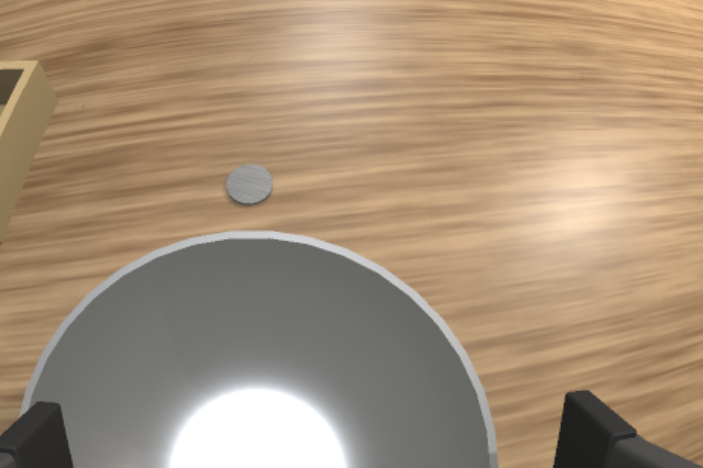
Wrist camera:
Q: Work out how far left or right the bowl at (264, 443) is from the claw. A rough figure will do.
A: 20 millimetres left
Q: If the gripper moves 300 millimetres in the direction it points, is it still short of the coin at (249, 184), or not? Return a boolean.
A: false
Q: What horizontal-and-vertical displacement aligns the gripper with pixel (124, 308)? A rough figure will do.
A: 70 millimetres left, then 5 millimetres up
Q: In the gripper's own frame, what is the left/right and up/down move toward the coin at (249, 184)? A rough figure will do.
A: 30 millimetres left, then 49 millimetres up
Q: how far ahead along the gripper direction is the bowl at (264, 443)
A rough figure will do.
A: about 99 millimetres
Q: What distance separates pixel (124, 308) from the camera? A rough figure will do.
A: about 186 millimetres
